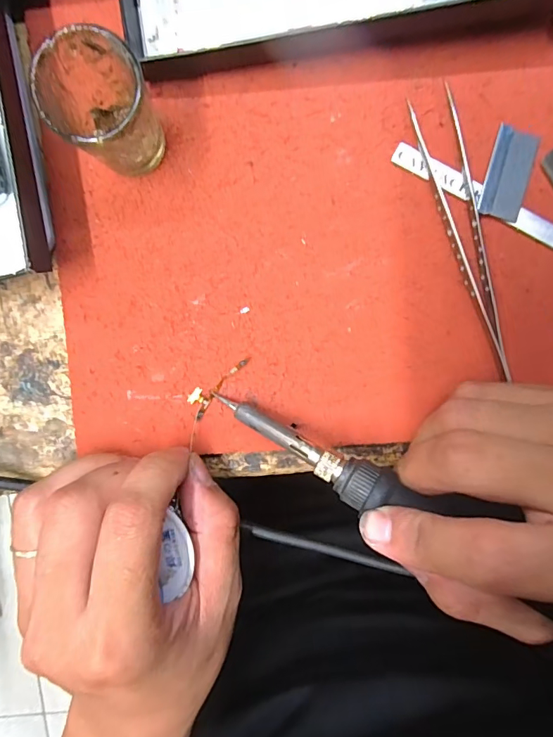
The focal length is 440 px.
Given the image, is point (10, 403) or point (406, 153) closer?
point (406, 153)

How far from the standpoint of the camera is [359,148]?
0.191 m

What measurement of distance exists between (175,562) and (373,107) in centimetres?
20.9

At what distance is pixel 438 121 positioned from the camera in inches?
7.46

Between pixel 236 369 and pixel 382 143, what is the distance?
4.58 inches

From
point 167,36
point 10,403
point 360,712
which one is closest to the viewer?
point 167,36

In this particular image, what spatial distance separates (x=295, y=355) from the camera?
0.201 metres

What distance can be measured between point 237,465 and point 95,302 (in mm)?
99

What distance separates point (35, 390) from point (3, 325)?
0.108 feet

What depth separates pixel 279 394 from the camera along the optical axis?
0.203 meters

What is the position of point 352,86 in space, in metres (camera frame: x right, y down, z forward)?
(0.032, -0.119, 0.187)

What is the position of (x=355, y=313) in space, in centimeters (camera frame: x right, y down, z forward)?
(3.5, -2.5, 19.9)

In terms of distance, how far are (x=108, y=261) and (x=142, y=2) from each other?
0.103m

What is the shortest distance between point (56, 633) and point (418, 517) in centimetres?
13.1

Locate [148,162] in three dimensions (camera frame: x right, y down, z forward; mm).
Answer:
(-52, -83, 179)

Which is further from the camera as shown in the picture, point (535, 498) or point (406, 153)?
point (406, 153)

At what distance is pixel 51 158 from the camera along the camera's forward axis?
0.627 feet

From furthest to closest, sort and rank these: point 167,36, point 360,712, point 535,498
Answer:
point 360,712
point 167,36
point 535,498

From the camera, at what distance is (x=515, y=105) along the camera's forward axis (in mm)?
188

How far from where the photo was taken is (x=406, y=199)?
193mm

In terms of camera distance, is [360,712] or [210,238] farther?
[360,712]

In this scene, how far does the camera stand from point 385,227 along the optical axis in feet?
0.639

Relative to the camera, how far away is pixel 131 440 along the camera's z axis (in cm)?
20.4
